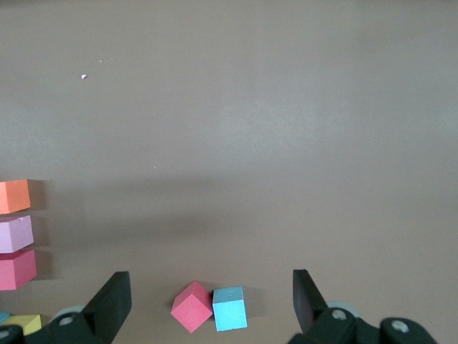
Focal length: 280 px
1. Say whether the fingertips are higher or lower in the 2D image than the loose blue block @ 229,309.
higher
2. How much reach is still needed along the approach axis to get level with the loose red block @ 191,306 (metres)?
0.352 m
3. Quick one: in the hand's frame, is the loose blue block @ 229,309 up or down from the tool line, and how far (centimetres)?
25.2 cm down
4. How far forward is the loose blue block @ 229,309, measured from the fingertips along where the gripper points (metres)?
0.355 m
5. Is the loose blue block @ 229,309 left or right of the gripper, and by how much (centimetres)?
1.1 cm right
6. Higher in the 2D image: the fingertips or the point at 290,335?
the fingertips
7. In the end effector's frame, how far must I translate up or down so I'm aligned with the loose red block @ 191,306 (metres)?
0.244 m down
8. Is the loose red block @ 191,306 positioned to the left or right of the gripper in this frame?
left
